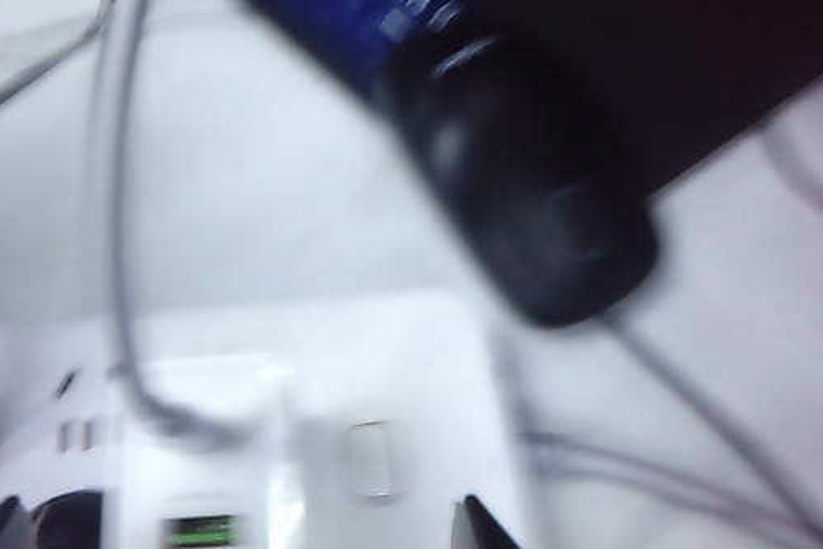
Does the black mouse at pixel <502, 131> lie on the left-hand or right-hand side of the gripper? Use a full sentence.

The black mouse at pixel <502, 131> is positioned to the gripper's right.

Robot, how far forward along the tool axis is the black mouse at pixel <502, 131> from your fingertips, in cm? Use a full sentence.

The axial distance from the jaws to the black mouse at pixel <502, 131> is 14 cm.

